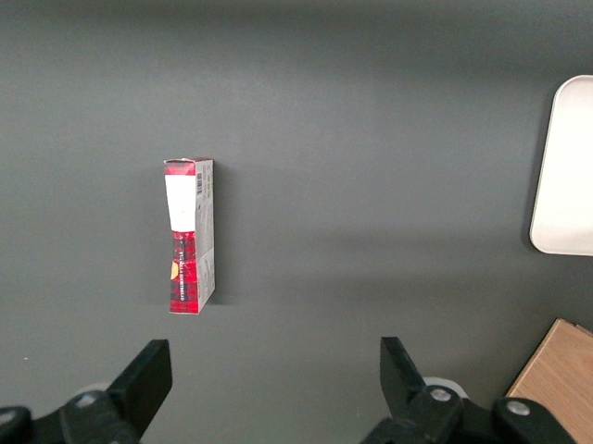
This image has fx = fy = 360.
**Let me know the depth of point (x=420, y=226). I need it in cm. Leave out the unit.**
54.0

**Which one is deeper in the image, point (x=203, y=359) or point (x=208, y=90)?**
point (x=203, y=359)

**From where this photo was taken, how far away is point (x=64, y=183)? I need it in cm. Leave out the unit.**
52.1

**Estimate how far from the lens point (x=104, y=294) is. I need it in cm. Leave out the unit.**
55.8

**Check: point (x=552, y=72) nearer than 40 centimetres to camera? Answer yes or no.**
no

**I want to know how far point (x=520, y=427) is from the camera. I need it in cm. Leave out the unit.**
8.6

